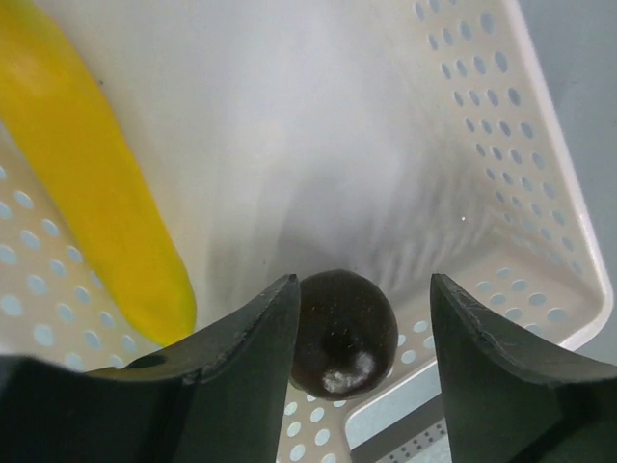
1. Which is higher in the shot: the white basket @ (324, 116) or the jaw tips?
The white basket @ (324, 116).
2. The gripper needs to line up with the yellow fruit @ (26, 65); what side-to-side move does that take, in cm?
Left by 12.2cm.
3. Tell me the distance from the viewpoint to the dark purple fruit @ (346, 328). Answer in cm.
Approx. 18.7cm.
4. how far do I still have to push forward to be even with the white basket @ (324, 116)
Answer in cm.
Approx. 10.3cm.
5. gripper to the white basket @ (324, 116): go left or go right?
Left.
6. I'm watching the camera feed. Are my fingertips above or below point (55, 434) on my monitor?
Above.
